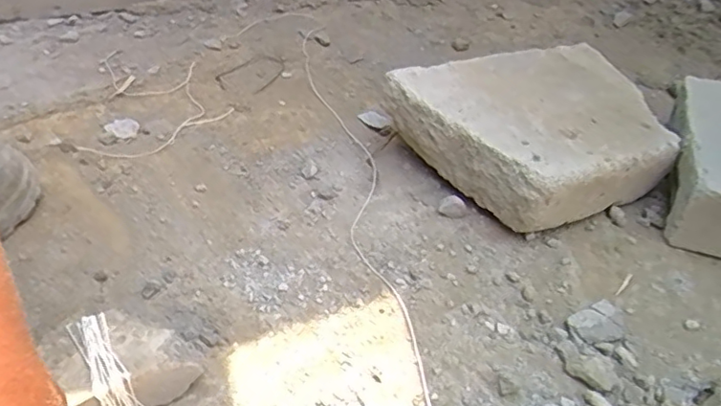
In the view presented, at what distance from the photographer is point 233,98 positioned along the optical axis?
2.240 ft

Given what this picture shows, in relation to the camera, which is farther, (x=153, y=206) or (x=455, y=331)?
(x=153, y=206)

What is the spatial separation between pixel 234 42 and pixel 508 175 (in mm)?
465

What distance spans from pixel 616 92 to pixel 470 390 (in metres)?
0.376

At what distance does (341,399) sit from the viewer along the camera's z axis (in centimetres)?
39.8

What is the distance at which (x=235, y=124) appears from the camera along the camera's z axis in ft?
2.110

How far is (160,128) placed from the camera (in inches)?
24.18

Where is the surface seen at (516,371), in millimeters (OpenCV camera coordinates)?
(118, 127, 427)

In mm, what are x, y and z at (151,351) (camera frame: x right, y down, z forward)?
(-139, 99, 374)

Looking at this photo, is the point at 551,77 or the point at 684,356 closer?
the point at 684,356

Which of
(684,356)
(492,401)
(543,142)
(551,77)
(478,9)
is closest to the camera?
(492,401)

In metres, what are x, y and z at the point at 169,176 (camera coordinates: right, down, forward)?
(-0.192, -0.026, 0.566)

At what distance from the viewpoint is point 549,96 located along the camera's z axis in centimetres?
57.4

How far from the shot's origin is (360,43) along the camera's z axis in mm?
829

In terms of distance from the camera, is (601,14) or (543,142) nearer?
(543,142)

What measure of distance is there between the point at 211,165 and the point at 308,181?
0.339 ft

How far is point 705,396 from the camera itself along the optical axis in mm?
419

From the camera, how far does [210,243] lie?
501 mm

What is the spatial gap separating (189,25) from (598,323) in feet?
2.170

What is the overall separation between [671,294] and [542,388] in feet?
0.571

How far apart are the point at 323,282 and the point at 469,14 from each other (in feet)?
2.033

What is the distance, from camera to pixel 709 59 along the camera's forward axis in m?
0.877

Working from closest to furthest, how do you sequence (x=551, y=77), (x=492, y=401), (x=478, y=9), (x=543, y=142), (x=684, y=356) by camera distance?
1. (x=492, y=401)
2. (x=684, y=356)
3. (x=543, y=142)
4. (x=551, y=77)
5. (x=478, y=9)
